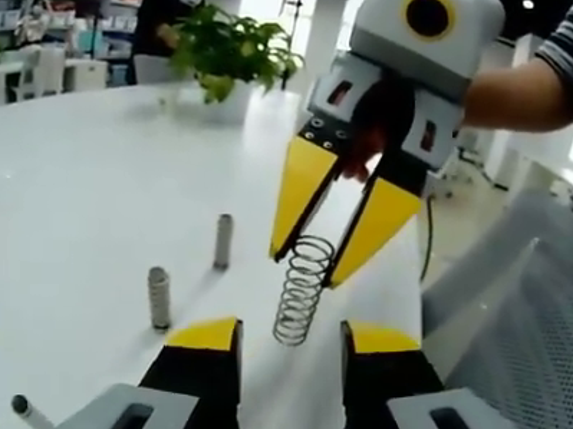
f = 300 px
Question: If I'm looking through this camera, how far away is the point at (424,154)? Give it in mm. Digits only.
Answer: 130

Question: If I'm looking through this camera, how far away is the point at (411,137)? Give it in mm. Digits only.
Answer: 135

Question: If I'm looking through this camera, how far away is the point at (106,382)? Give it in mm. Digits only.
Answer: 156

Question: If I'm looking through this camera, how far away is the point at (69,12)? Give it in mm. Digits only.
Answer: 2487

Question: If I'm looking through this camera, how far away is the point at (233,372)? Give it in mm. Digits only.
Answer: 79

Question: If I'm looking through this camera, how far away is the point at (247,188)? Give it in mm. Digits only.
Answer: 461

